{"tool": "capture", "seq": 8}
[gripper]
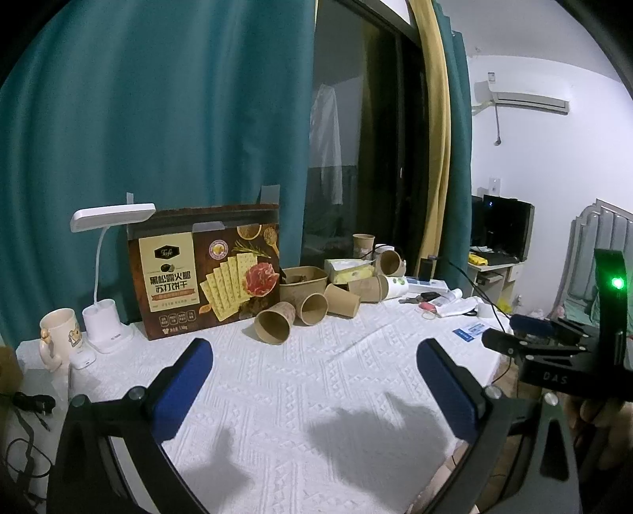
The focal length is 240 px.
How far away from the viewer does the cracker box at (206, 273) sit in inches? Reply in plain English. Around 18.2 inches.
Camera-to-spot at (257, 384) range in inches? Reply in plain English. Around 13.8 inches.
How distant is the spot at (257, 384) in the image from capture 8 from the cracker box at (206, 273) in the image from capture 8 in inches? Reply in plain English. Straight line: 9.6 inches.
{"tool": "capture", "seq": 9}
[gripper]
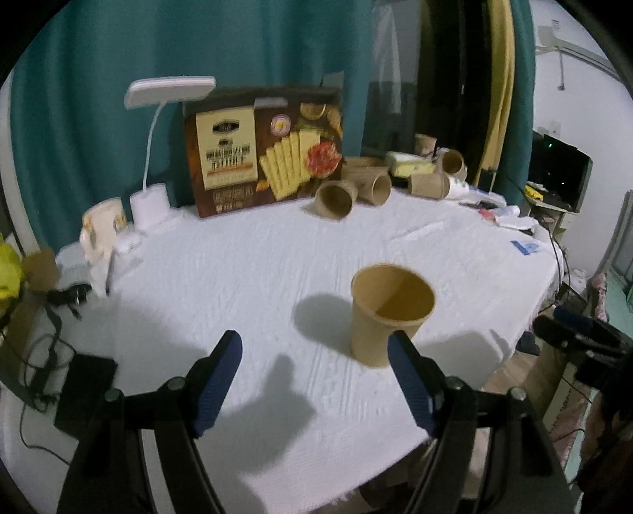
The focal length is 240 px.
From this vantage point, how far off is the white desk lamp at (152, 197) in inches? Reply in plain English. Around 15.9 inches.
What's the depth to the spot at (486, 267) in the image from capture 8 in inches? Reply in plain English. It's roughly 42.6 inches from the lens.
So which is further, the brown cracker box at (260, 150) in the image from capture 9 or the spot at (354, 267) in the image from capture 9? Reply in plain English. The more distant is the brown cracker box at (260, 150) in the image from capture 9.
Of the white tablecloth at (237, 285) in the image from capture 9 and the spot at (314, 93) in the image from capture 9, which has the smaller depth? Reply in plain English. The white tablecloth at (237, 285) in the image from capture 9 is in front.
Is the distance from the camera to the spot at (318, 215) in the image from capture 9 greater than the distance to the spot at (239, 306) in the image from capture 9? Yes
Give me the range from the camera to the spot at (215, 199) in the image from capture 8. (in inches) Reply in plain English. About 22.5 inches.
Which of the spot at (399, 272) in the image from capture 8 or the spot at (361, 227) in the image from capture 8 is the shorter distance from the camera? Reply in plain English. The closer one is the spot at (399, 272) in the image from capture 8.
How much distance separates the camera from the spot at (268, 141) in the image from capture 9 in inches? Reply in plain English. Approximately 16.8 inches.
